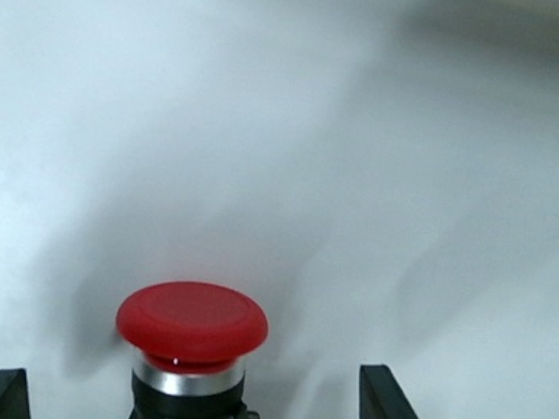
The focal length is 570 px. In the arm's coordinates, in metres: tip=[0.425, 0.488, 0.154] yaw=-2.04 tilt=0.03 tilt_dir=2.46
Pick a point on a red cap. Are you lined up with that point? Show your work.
Red cap: at (196, 326)
Spot straight below the gripper: (196, 356)
Gap right in the image ≈ 0.000 m
Gap up in the image ≈ 0.008 m
Image right, in the arm's axes = (cos(yaw), sin(yaw)) = (cos(-2.04), sin(-2.04)) = (-0.452, -0.892)
Image up, in the arm's axes = (-sin(yaw), cos(yaw)) = (0.892, -0.452)
Move = gap right × image right + gap up × image up = 0.000 × (-0.452, -0.892) + 0.008 × (0.892, -0.452) = (0.007, -0.004) m
New position = tip + move = (0.425, 0.488) + (0.007, -0.004) = (0.432, 0.484) m
Distance to move = √(0.007² + (-0.004)²) = 0.008 m
Lined up (within 0.02 m)? 0.008 < 0.02, so yes
